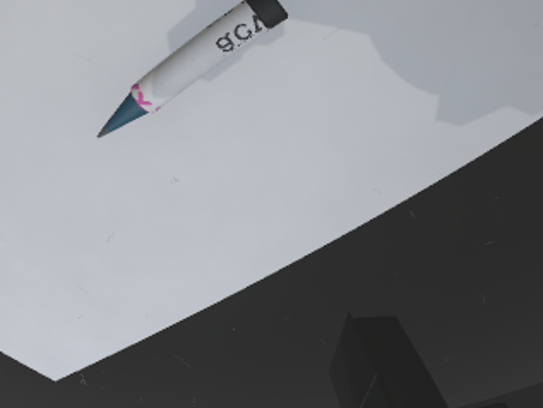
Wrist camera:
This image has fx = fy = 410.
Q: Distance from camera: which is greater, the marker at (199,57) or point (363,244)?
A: point (363,244)
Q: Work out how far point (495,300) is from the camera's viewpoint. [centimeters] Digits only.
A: 27.9
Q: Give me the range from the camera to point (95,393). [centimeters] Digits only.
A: 33.8
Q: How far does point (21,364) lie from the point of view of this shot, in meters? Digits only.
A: 0.304
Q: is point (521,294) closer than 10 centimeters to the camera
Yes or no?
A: no
